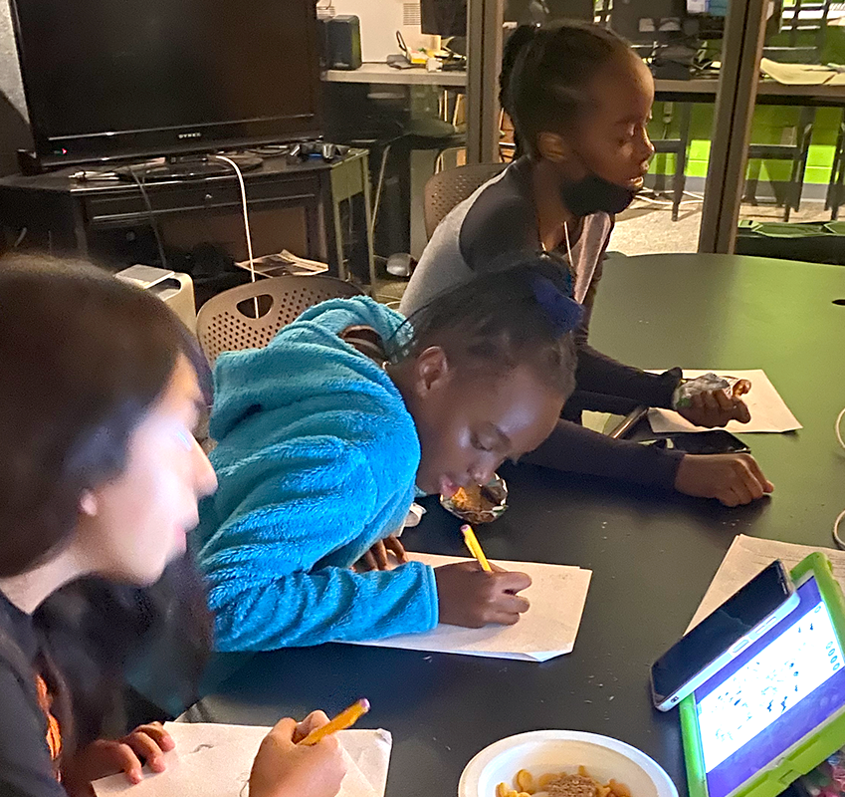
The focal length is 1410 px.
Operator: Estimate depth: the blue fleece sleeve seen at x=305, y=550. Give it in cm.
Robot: It's 136.8 centimeters away.
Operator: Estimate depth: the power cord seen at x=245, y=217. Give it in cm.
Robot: It's 330.1 centimeters away.
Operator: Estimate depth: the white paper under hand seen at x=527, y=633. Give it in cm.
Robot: It's 136.1 centimeters away.
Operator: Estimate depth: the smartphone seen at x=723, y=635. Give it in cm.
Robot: It's 127.9 centimeters away.
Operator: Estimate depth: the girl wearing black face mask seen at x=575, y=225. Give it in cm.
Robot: It's 206.4 centimeters away.
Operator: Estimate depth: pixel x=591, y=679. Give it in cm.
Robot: It's 131.2 centimeters away.
